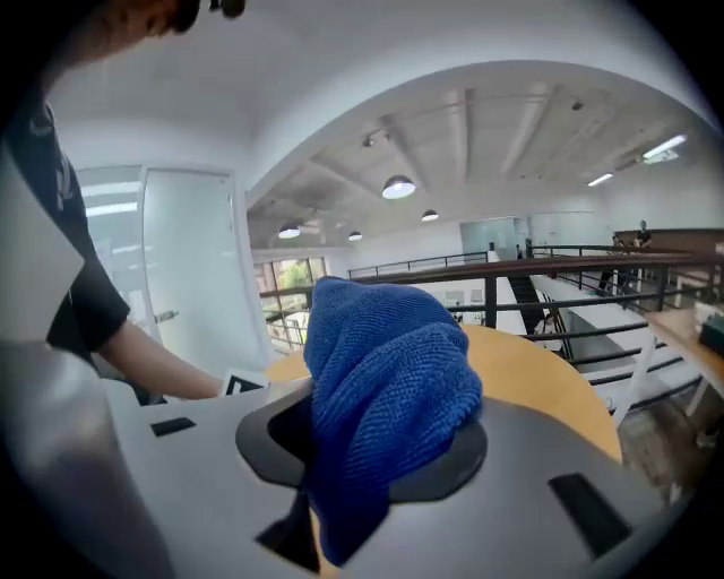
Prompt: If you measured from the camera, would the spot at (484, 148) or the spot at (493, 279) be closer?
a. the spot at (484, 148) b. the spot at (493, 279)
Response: b

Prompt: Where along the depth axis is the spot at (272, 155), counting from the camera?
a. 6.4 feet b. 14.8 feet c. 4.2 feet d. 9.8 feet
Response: c

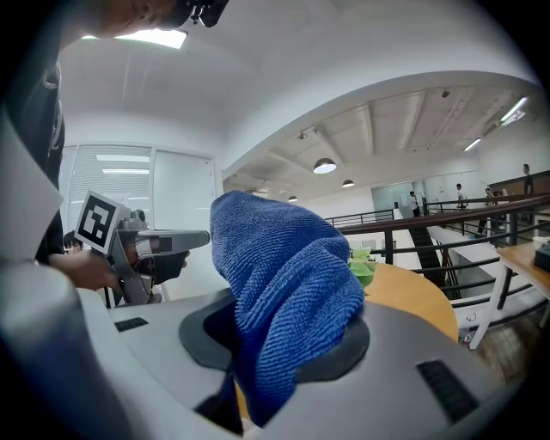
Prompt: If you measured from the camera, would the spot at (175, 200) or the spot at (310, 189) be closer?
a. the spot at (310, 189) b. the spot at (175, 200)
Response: b

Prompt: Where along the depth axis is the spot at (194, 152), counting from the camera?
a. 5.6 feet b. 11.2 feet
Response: a

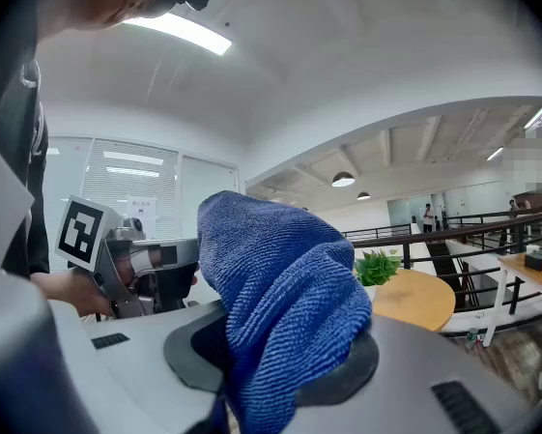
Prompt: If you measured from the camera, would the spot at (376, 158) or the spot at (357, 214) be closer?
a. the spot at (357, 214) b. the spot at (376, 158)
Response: b

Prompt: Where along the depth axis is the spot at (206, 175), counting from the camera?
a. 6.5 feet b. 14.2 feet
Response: a

